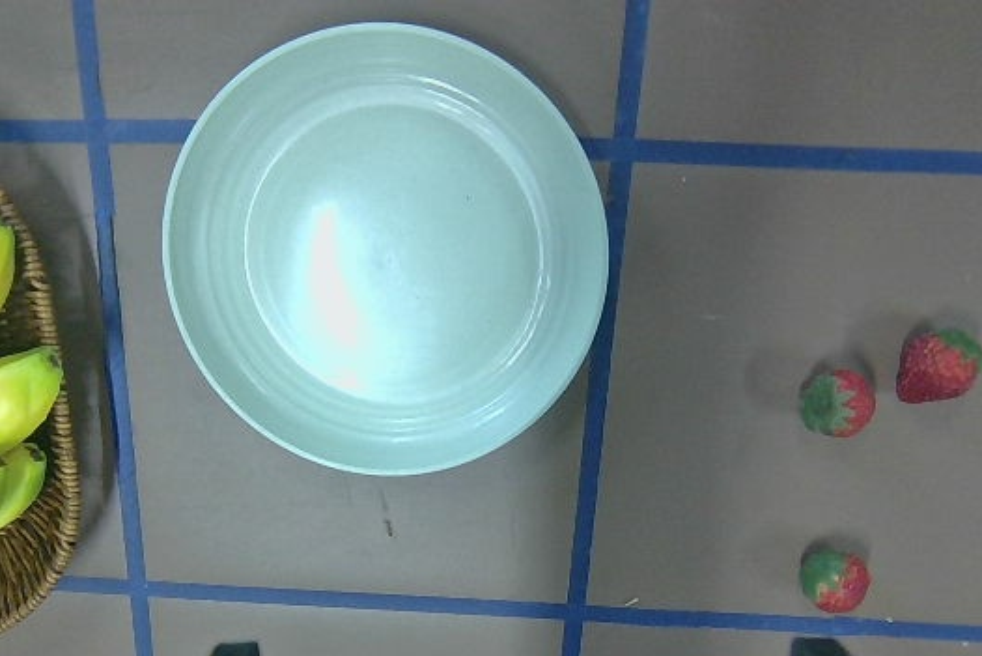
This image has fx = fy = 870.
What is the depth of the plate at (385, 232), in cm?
38.2
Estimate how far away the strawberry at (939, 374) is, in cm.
38.4
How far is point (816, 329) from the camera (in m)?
0.412
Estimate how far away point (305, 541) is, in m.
0.460
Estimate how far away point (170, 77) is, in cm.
38.6
